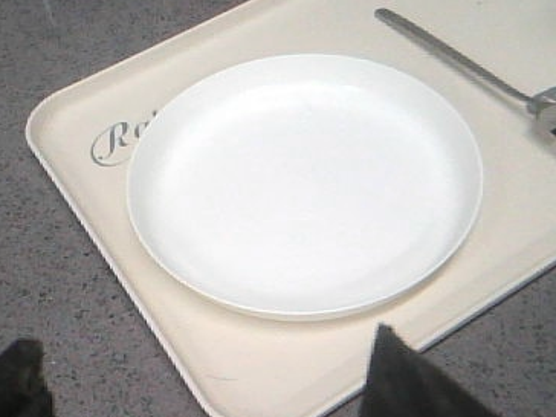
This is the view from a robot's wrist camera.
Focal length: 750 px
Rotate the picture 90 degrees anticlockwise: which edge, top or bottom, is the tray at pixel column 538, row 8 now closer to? Top
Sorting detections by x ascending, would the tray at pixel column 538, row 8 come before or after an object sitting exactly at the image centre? After
